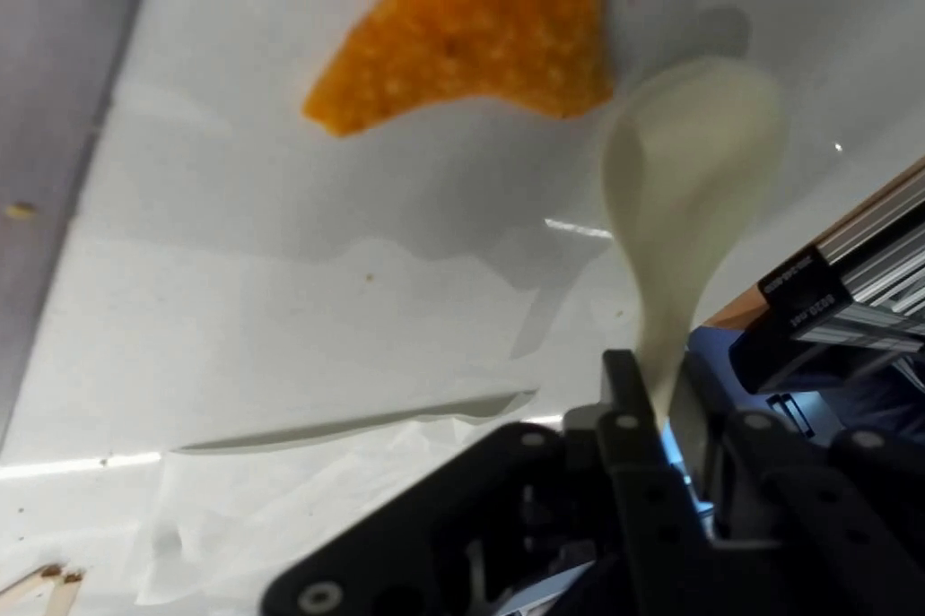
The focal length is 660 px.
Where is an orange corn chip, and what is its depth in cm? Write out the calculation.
Position in the image: (483, 59)
Edge pixels: (322, 71), (608, 48)
Apparent size = sqrt((608 - 322)**2 + (71 - 48)**2) = 287 px
Actual size ~ 4.6 cm
Depth = focal length * actual size / apparent size = 660 * 4.6 / 287 = 10.6 cm
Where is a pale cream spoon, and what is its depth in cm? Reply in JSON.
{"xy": [693, 158], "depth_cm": 14.0}
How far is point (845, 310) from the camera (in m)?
0.345
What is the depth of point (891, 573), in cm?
7.9
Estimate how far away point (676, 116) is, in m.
0.131
